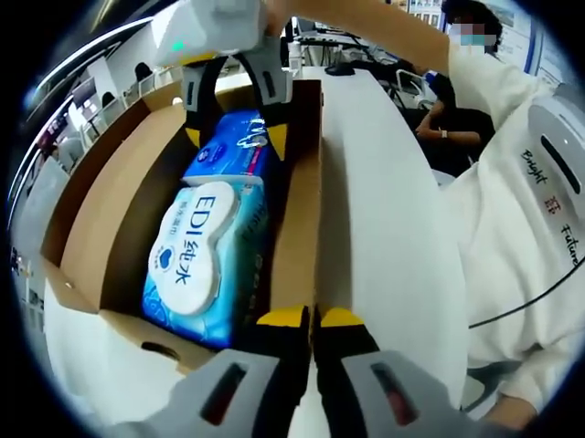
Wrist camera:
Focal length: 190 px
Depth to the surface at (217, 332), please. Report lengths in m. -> ~0.101 m
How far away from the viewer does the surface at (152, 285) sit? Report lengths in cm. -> ~11.4 cm
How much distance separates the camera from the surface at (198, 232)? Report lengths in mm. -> ~127 mm
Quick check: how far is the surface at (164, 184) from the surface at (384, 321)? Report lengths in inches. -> ~9.8 in
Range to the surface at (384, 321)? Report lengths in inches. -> ~5.9 in
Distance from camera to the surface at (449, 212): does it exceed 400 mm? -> no
